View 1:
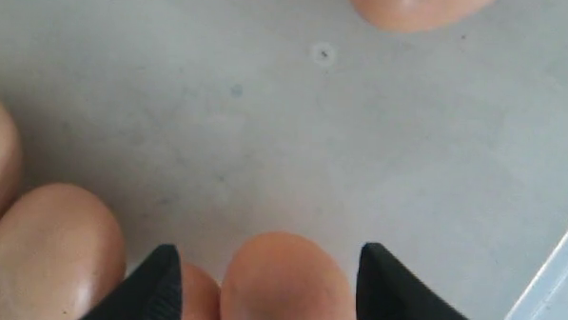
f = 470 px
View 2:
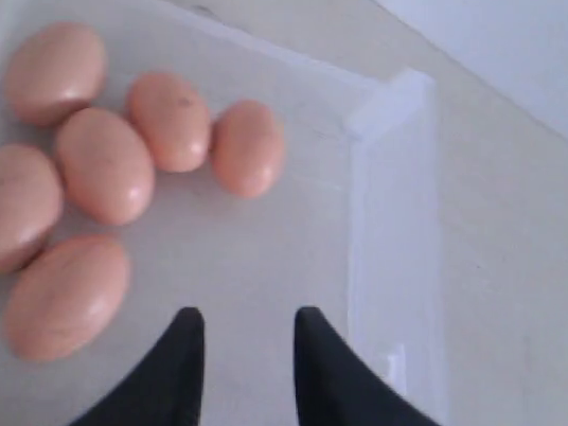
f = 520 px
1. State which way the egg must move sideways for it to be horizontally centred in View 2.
Right
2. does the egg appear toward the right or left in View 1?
Left
